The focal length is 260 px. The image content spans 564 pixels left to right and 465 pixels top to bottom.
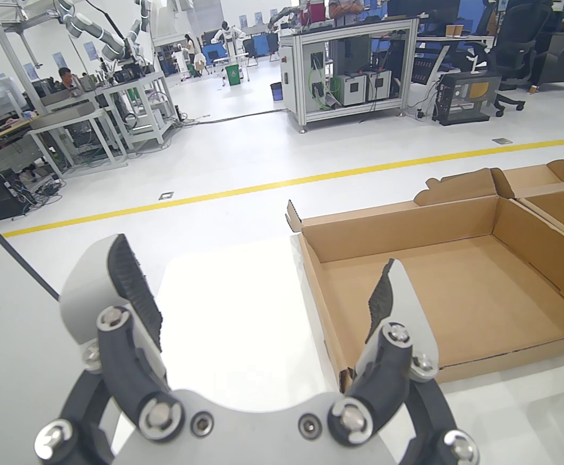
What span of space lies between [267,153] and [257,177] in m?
0.51

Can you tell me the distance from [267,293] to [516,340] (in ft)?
0.99

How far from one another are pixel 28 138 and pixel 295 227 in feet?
13.43

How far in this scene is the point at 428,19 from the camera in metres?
2.72

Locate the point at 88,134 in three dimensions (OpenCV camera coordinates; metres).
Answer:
(-2.736, -1.418, 3.351)

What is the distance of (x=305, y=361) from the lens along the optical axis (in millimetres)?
298

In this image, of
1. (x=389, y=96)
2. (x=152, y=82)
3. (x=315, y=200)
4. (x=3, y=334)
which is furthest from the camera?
(x=152, y=82)

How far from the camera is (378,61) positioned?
3253 mm

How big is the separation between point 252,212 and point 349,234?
148.6 centimetres

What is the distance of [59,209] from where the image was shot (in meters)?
2.27

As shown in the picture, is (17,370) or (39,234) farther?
(39,234)

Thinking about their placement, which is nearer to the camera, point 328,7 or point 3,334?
point 3,334

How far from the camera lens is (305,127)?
3.12 metres

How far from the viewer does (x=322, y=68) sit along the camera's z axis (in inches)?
109.12

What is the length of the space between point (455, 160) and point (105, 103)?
3.90 m

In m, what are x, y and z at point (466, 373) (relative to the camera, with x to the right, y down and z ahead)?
(0.181, 0.138, 0.248)

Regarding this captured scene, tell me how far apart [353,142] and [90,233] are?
8.207 feet

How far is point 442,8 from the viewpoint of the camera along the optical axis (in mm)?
2566

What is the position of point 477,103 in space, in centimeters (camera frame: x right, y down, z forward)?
(192.4, -127.6, 264.1)

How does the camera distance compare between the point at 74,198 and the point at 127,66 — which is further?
the point at 127,66

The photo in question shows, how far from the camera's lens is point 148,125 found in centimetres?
330.7

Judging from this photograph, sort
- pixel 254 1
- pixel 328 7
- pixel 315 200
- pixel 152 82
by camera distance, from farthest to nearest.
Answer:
1. pixel 254 1
2. pixel 152 82
3. pixel 328 7
4. pixel 315 200

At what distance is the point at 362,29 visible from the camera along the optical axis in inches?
101.11
